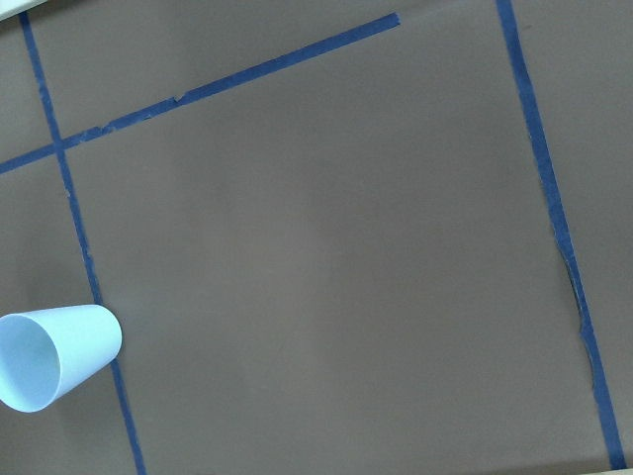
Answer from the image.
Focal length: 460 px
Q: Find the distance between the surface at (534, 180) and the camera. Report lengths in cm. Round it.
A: ~33 centimetres
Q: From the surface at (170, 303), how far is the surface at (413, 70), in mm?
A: ~280 millimetres
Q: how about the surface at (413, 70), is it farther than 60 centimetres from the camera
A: No
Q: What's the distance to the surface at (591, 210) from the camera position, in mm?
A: ~317 millimetres
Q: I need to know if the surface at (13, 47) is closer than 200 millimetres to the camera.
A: No
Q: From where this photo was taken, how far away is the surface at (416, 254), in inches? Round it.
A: ~14 inches
